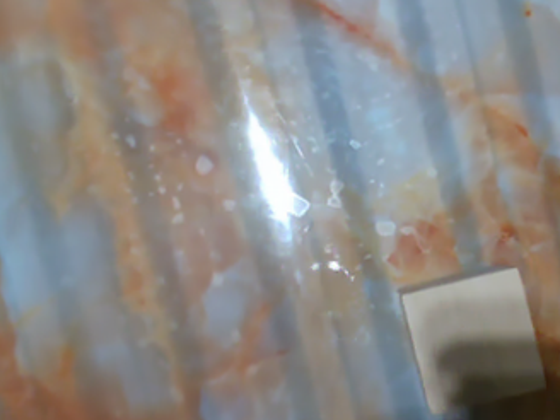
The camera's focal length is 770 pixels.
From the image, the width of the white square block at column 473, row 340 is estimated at 47mm.
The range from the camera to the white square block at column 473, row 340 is 306mm.
